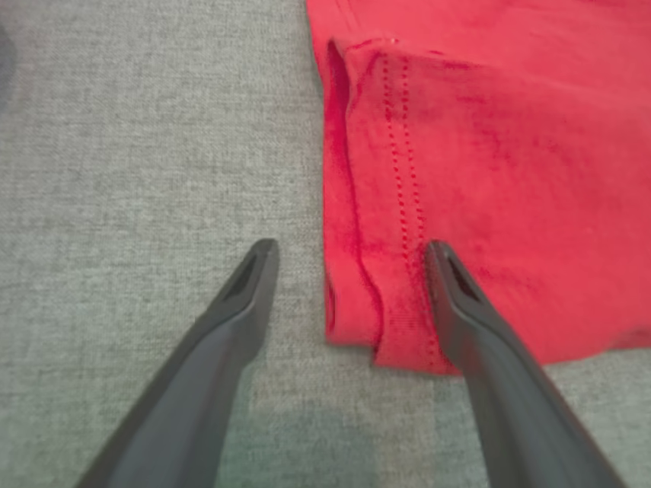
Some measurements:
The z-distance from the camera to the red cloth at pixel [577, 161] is 0.113 m.
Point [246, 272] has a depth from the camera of 0.089 m.
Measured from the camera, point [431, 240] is 0.098 m away.
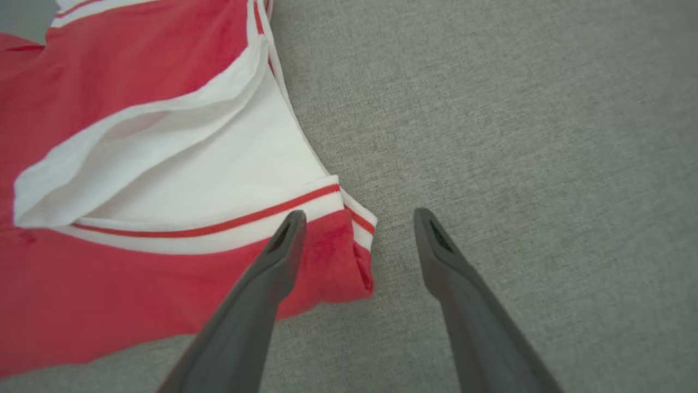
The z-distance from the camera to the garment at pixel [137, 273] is 0.134 m.
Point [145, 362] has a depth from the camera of 0.124 m.
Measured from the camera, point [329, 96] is 0.143 m away.
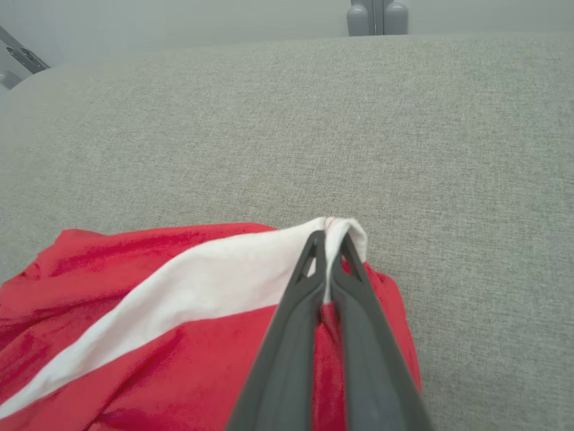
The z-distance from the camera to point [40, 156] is 0.327 m.
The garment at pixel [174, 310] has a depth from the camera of 0.145 m.
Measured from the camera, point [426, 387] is 0.138 m away.
